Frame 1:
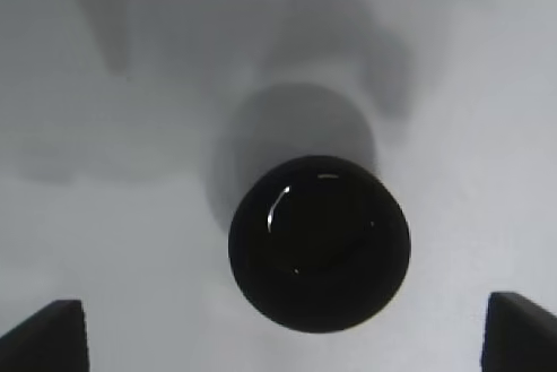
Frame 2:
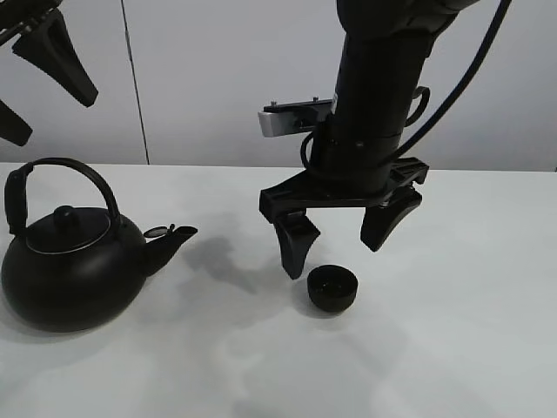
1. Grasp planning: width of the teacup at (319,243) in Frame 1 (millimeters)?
52 millimetres
